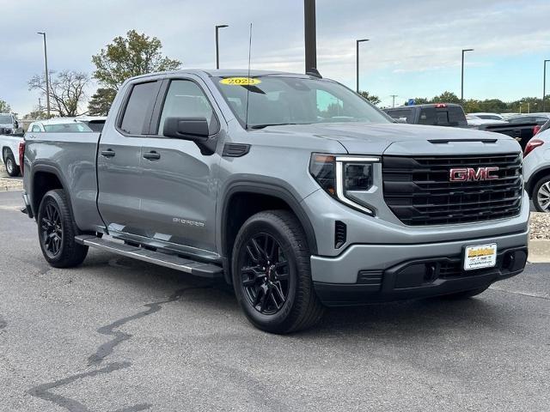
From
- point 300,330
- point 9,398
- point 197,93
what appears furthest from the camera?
point 197,93

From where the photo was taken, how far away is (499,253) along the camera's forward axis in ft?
16.3

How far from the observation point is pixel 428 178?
4676 millimetres

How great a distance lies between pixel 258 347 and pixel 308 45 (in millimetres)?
7087

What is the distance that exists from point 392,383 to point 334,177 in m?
1.32

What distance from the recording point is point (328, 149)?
4.59 meters

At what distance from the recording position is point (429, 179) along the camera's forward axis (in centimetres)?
468

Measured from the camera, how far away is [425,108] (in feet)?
49.8

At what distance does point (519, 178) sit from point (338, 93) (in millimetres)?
1928

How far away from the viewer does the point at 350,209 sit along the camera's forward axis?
14.9ft

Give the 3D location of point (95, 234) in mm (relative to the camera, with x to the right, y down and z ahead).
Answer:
(-1872, 301, 7441)

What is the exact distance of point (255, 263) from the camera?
5195 mm

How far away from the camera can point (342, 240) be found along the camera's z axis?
14.9ft

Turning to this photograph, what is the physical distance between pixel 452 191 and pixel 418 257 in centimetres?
54

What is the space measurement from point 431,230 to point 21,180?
58.6ft

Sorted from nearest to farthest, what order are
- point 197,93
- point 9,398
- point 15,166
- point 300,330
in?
point 9,398, point 300,330, point 197,93, point 15,166

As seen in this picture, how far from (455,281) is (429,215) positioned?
0.48 meters

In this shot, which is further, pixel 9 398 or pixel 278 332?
pixel 278 332

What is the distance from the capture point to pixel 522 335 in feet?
16.7

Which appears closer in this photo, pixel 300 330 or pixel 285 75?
pixel 300 330

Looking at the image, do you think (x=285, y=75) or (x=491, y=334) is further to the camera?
(x=285, y=75)

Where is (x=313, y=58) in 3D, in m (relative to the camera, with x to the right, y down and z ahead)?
(0.59, -2.29, 11.08)

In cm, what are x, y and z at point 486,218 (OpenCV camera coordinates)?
(149, 9, 502)
